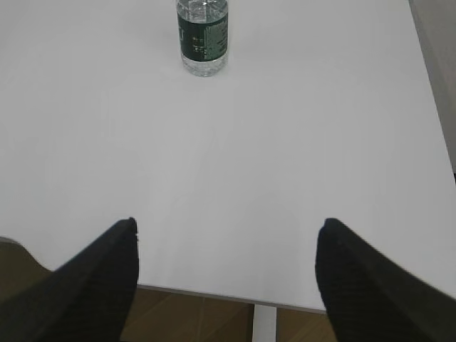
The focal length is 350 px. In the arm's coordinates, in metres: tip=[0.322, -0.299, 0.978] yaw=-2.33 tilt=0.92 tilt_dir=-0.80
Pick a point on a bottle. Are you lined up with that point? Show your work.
Bottle: at (201, 18)
Where the gripper would land if lowered straight down: (209, 301)
Error right in the picture ≈ -0.011 m
Error up in the picture ≈ 0.282 m
Picture right, in the arm's axes = (cos(yaw), sin(yaw)) = (cos(-2.33), sin(-2.33)) = (-0.688, -0.725)
Picture up, in the arm's axes = (-sin(yaw), cos(yaw)) = (0.725, -0.688)
Move = error right * picture right + error up * picture up = -0.011 * (-0.688, -0.725) + 0.282 * (0.725, -0.688) = (0.212, -0.186) m
Target = tip + move = (0.322, -0.299) + (0.212, -0.186) = (0.534, -0.485) m
Length of the move = sqrt(0.212^2 + (-0.186)^2) = 0.282 m
Lined up (within 0.02 m)? 0.282 >= 0.02, so no
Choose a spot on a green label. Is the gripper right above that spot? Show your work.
Green label: at (203, 40)
Where the gripper would land if lowered straight down: (209, 301)
Error right in the picture ≈ -0.010 m
Error up in the picture ≈ 0.278 m
Picture right, in the arm's axes = (cos(yaw), sin(yaw)) = (cos(-2.33), sin(-2.33)) = (-0.688, -0.725)
Picture up, in the arm's axes = (-sin(yaw), cos(yaw)) = (0.725, -0.688)
Move = error right * picture right + error up * picture up = -0.010 * (-0.688, -0.725) + 0.278 * (0.725, -0.688) = (0.208, -0.184) m
Target = tip + move = (0.322, -0.299) + (0.208, -0.184) = (0.530, -0.483) m
Length of the move = sqrt(0.208^2 + (-0.184)^2) = 0.278 m
Lined up (within 0.02 m)? 0.278 >= 0.02, so no
